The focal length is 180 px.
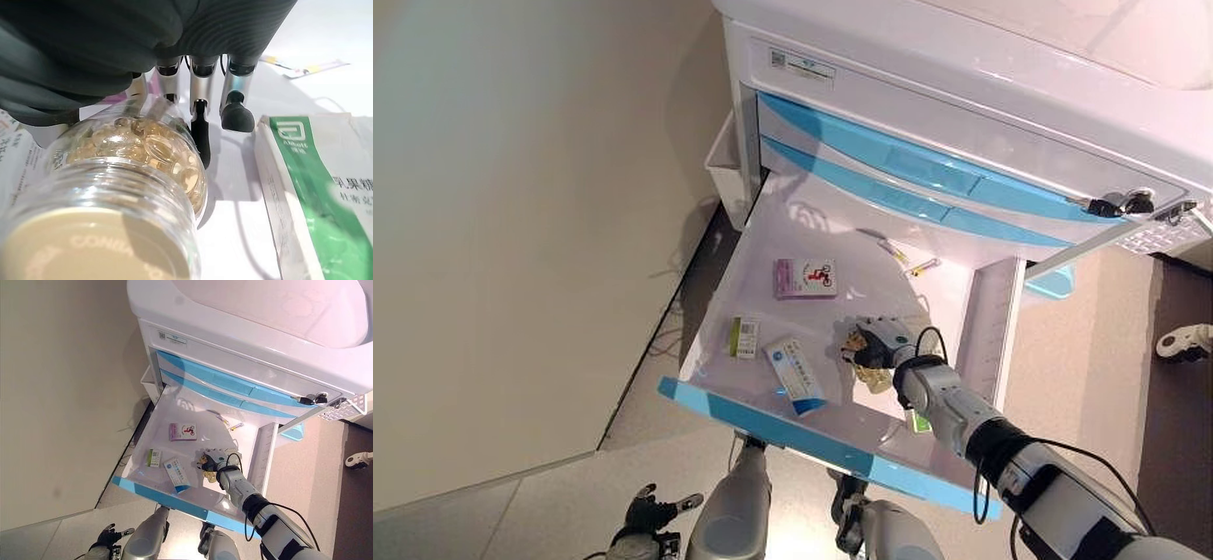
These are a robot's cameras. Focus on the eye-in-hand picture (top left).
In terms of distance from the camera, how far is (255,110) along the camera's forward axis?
200 millimetres

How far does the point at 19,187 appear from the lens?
135 millimetres
